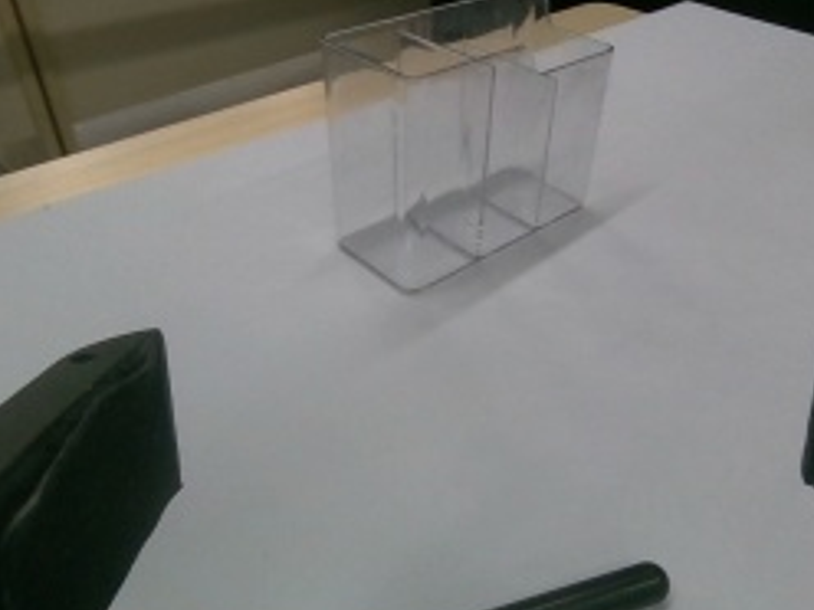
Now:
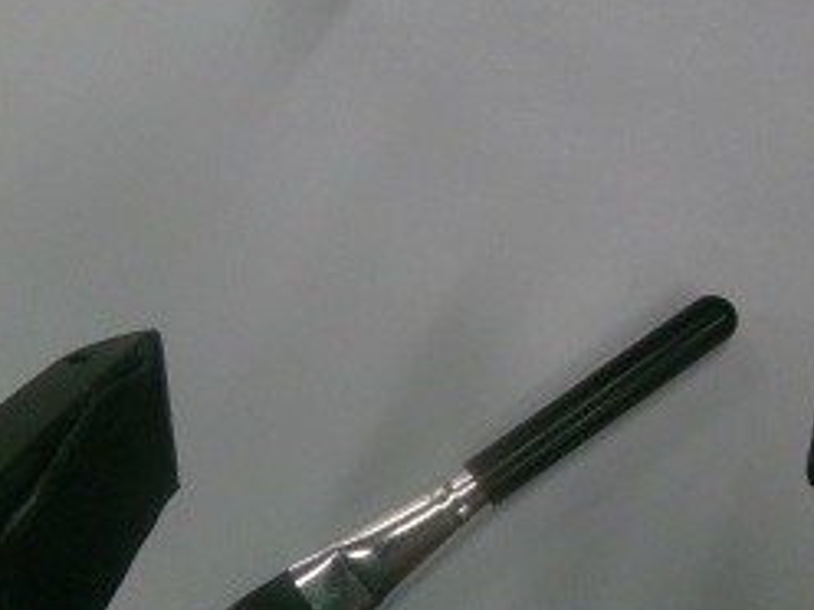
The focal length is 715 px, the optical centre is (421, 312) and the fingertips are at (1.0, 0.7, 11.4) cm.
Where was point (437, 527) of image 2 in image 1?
out of view
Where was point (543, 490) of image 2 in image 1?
out of view
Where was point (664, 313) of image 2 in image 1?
[612, 571]
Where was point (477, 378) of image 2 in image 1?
[449, 579]
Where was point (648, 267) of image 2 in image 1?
[604, 534]
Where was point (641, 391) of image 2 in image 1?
out of view
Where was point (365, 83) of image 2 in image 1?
[430, 372]
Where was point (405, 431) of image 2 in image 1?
[379, 594]
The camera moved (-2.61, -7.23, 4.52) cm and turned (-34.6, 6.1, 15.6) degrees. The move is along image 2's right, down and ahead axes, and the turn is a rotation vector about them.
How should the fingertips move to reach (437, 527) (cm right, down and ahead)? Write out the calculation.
Same point in image 1: out of view, so can't triangulate
Estimated depth: about 16.5 cm
Right of the camera = (x - centre x) * depth / focal length = (437 - 421) * 16.5 / 715 = 0.4 cm
Down from the camera = (y - centre y) * depth / focal length = (527 - 312) * 16.5 / 715 = 5.0 cm
Offset = (right, down, depth) - fingertips = (0.4, 5.0, 16.5) - (1.0, 0.7, 11.4) = (-0.6, 4.3, 5.1) cm
Would closing now pinch that exact spot? no
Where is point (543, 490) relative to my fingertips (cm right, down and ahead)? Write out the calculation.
Same point in image 1: out of view, so can't triangulate
Estimated depth: about 16.7 cm
Right of the camera = (x - centre x) * depth / focal length = (543 - 421) * 16.7 / 715 = 2.8 cm
Down from the camera = (y - centre y) * depth / focal length = (490 - 312) * 16.7 / 715 = 4.2 cm
Offset = (right, down, depth) - fingertips = (2.8, 4.2, 16.7) - (1.0, 0.7, 11.4) = (1.8, 3.5, 5.3) cm
Would closing now pinch that exact spot? no
